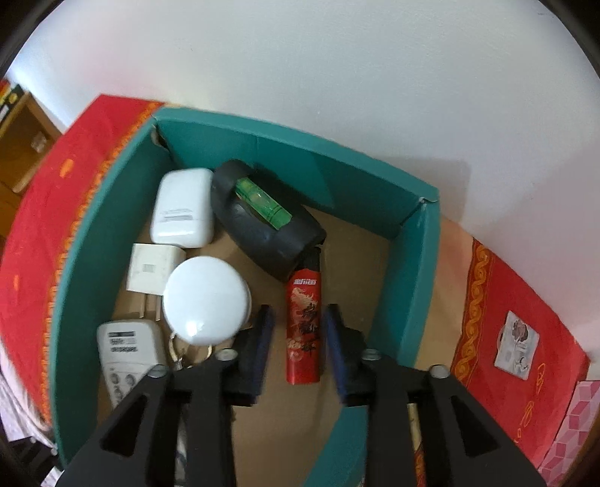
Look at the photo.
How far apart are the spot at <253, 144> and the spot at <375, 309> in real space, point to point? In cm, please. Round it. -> 12 cm
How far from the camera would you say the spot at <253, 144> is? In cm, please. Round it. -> 11 cm
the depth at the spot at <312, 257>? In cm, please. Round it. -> 12 cm
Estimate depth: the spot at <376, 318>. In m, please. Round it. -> 0.13 m
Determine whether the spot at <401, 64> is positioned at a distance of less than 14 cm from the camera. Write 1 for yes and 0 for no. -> 1
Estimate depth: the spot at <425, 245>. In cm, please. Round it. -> 10 cm
